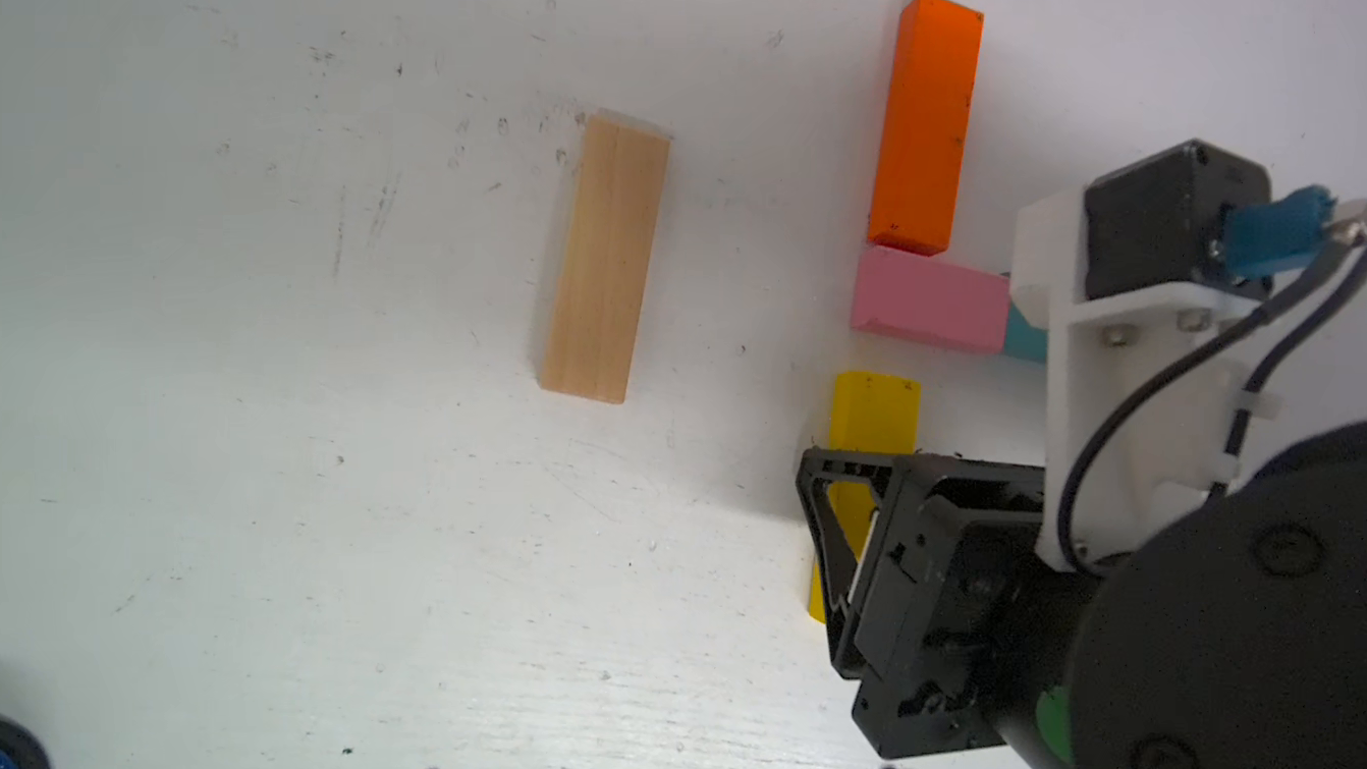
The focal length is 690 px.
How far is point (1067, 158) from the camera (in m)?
0.29
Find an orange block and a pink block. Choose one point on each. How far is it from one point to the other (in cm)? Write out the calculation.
Orange block: pixel (934, 67), depth ≈ 25.9 cm
Pink block: pixel (927, 300), depth ≈ 25.8 cm
Offset across the image ≈ 8.3 cm
Depth offset = 25.9 - 25.8 = 0.1 cm
Total distance = sqrt(offset across the image^2 + depth offset^2) = sqrt(8.3^2 + 0.1^2) = 8.3 cm
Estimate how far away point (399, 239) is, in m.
0.23
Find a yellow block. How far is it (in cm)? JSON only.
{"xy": [873, 412], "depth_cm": 25.4}
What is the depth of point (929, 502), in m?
0.17
